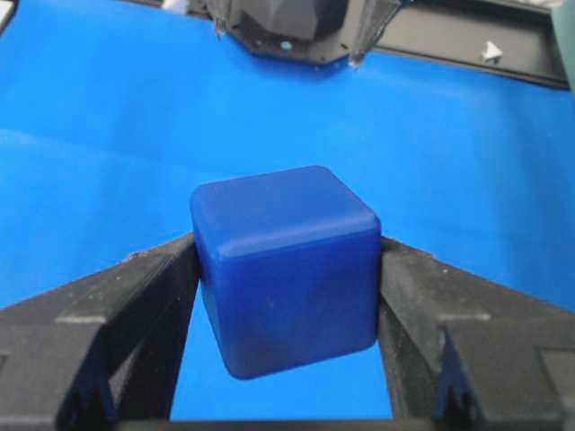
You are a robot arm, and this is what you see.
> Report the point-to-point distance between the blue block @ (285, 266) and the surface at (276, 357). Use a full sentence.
The blue block @ (285, 266) and the surface at (276, 357) are 2.6 centimetres apart.
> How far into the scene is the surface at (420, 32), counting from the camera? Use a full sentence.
As far as I can tell, the surface at (420, 32) is 71.4 centimetres from the camera.
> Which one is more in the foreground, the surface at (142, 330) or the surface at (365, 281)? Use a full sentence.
In the depth comparison of the surface at (142, 330) and the surface at (365, 281), the closer one is the surface at (142, 330).
